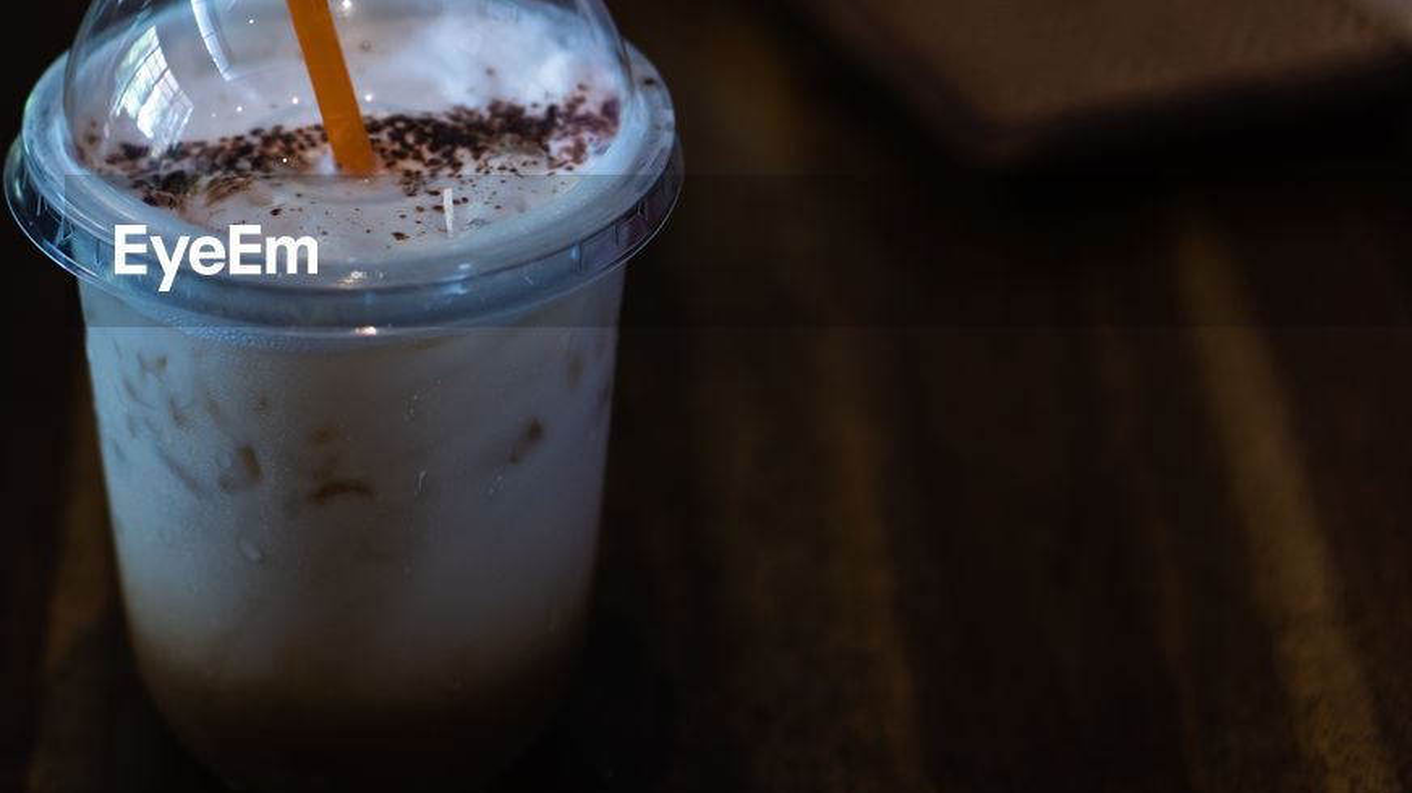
viewer distance to the clear dome lid near (426, 86) (cm) ... 46
depth reading for the iced coffee drink near (358, 348) (cm) ... 43
depth at point (510, 38) (cm) ... 47
direct distance the clear dome lid near (426, 86)–the iced coffee drink near (358, 348) (cm) ... 5
point (99, 122) camera depth (cm) ... 46
range to point (120, 50) (cm) ... 46
